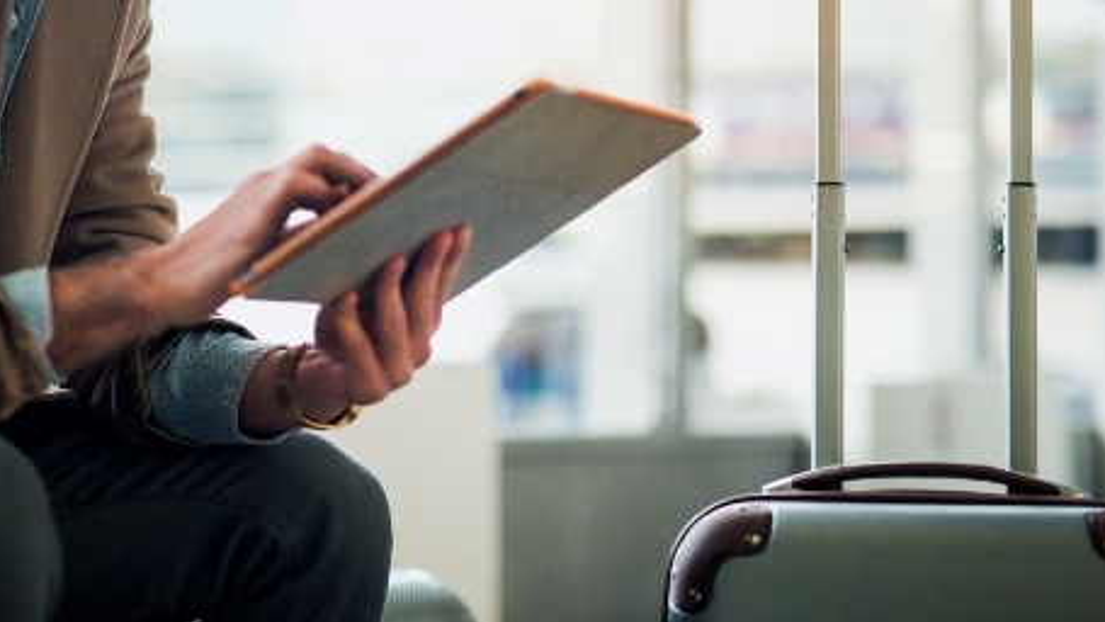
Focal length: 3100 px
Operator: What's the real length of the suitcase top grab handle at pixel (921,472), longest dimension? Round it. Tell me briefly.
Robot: 0.2 m.
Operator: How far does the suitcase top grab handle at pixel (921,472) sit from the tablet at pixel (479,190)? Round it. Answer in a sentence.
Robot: My estimate is 0.4 m.
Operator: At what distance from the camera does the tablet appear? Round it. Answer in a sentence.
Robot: That's 1.6 m.
